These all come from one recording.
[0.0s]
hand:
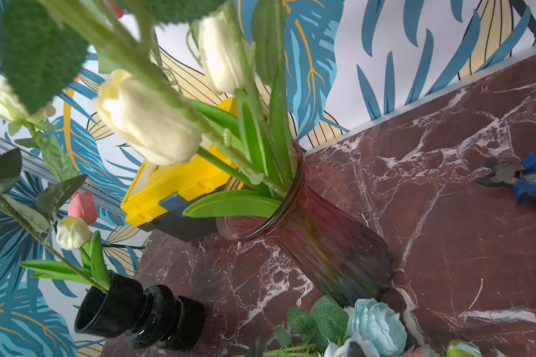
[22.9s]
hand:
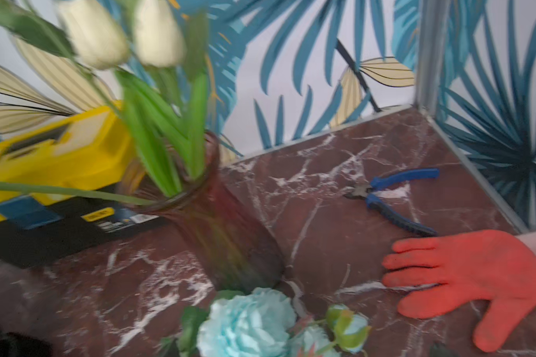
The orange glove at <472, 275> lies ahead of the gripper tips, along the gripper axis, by 19 cm.
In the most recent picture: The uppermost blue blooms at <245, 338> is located 13 cm from the end effector's fingertips.
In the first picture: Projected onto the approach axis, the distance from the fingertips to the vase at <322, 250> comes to 15 cm.
